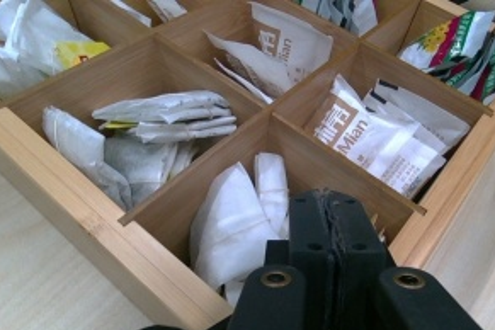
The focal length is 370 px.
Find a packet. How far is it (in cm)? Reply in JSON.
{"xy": [291, 41], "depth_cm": 19.7}
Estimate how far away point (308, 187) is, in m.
0.162
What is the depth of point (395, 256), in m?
0.120
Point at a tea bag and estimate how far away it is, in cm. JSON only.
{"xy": [77, 140], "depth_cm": 13.1}
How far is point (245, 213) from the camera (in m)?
0.134
